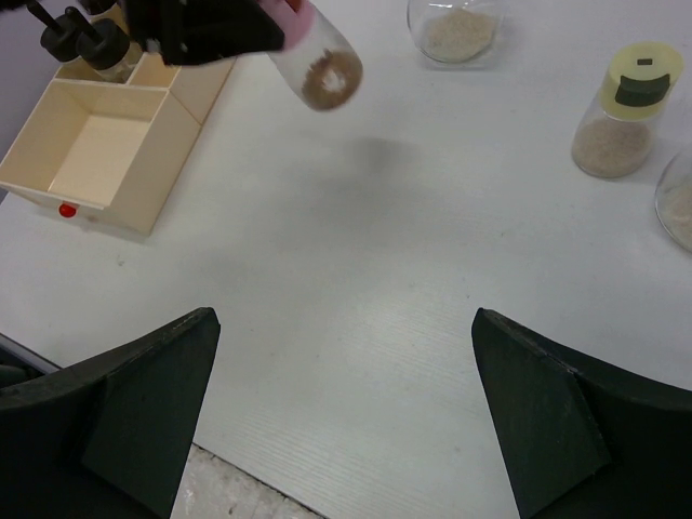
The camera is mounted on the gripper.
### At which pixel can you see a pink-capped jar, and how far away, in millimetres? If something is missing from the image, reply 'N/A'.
(322,67), 327 millimeters

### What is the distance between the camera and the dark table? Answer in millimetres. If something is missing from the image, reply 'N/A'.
N/A

